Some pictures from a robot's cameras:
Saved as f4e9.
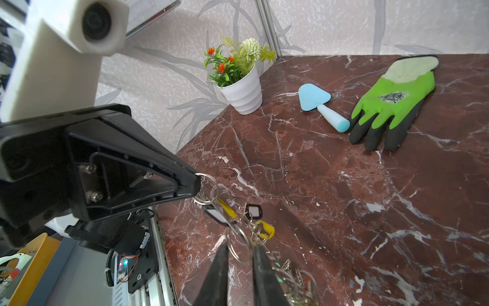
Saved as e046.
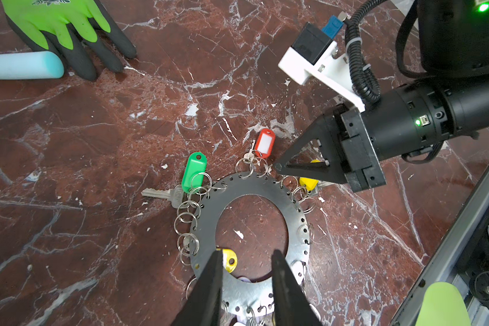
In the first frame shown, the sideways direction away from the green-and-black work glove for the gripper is left.
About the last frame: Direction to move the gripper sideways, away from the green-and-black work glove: right.
